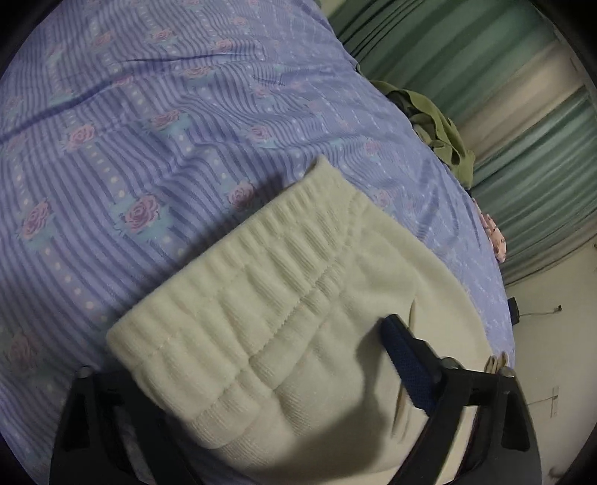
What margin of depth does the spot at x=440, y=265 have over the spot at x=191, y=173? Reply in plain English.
The distance from the camera to the spot at x=440, y=265 exceeds that to the spot at x=191, y=173 by 0.062m.
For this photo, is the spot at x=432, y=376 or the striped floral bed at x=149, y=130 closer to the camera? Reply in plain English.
Comparing how far the spot at x=432, y=376 and the striped floral bed at x=149, y=130 are from the camera, the nearer is the spot at x=432, y=376.
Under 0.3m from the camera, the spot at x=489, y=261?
no
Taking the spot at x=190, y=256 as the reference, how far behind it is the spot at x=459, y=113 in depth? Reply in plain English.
In this image, the spot at x=459, y=113 is behind the spot at x=190, y=256 by roughly 1.132m.
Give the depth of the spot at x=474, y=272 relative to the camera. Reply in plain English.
The z-distance from the camera to the spot at x=474, y=272 is 0.317m.
